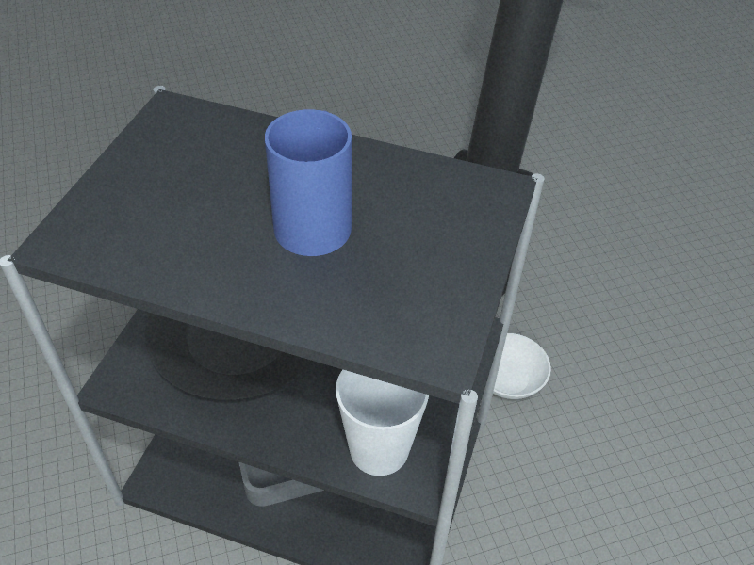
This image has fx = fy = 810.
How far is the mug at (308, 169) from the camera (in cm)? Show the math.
True size ~ 12.7 cm
Edge pixels: (308, 109), (308, 255)
Apparent size = 255 - 109 = 146 px
Distance from the camera = focal length * true size / apparent size = 810 * 12.7 / 146 = 70.5 cm
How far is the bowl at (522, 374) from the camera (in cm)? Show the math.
True size ~ 9.3 cm
Edge pixels: (517, 399), (531, 340)
Apparent size = sqrt((531 - 517)**2 + (399 - 340)**2) = 61 px
Distance from the camera = focal length * true size / apparent size = 810 * 9.3 / 61 = 123.5 cm
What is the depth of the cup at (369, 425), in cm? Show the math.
True size ~ 7.4 cm
Edge pixels: (342, 417), (413, 438)
Apparent size = sqrt((413 - 342)**2 + (438 - 417)**2) = 74 px
Distance from the camera = focal length * true size / apparent size = 810 * 7.4 / 74 = 81.0 cm
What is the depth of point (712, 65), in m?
1.766
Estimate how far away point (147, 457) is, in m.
1.085
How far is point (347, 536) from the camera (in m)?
1.019
